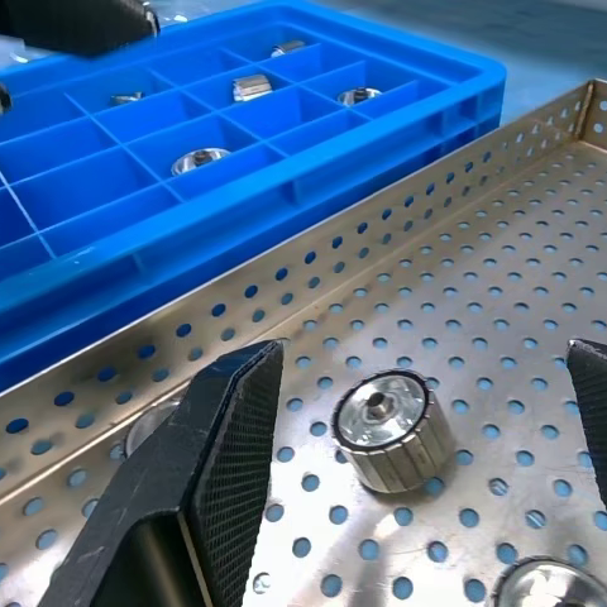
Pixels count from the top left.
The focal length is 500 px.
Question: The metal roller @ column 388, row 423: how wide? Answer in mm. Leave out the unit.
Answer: 32

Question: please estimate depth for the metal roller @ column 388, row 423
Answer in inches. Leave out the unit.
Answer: 6.1

